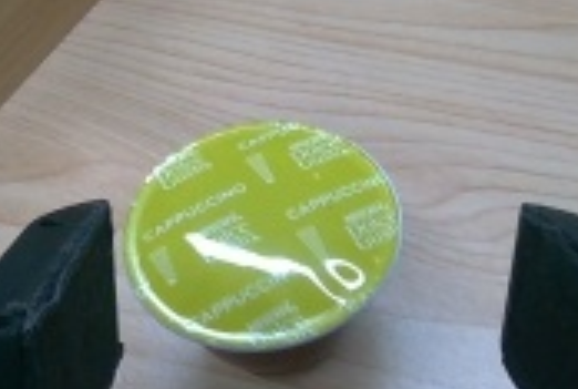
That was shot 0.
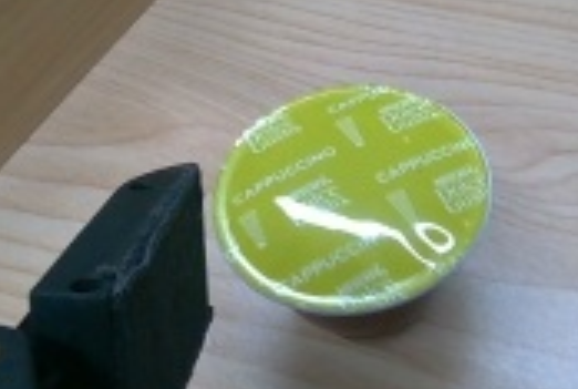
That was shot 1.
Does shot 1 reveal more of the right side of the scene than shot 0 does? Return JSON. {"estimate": "no"}
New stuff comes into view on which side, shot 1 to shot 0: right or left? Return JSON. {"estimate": "right"}
